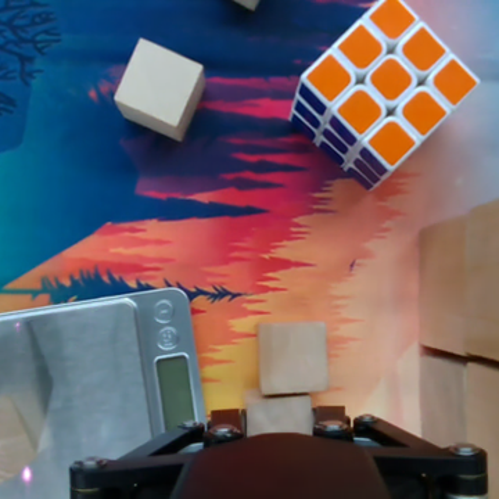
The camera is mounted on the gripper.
In camera coordinates, the silver scale at (69, 373) has a depth of 0.283 meters.
The loose block at (161, 88) is roughly 0.034 meters across.
The distance between the lens and the puzzle cube at (387, 86) is 0.262 meters.
In the real scene, the small cube at (277, 412) and the loose block at (161, 88) are separated by 0.152 meters, point to point.
Relative to the camera, the loose block at (161, 88) sits at a depth of 0.279 meters.
